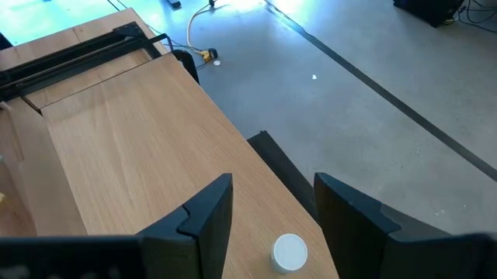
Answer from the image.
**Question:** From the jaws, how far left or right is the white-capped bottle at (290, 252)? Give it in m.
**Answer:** 0.017 m right.

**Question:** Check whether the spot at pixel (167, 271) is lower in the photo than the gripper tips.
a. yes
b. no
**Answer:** a

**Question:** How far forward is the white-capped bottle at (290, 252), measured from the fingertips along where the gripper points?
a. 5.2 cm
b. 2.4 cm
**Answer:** a

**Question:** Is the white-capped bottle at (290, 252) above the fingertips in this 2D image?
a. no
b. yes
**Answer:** a

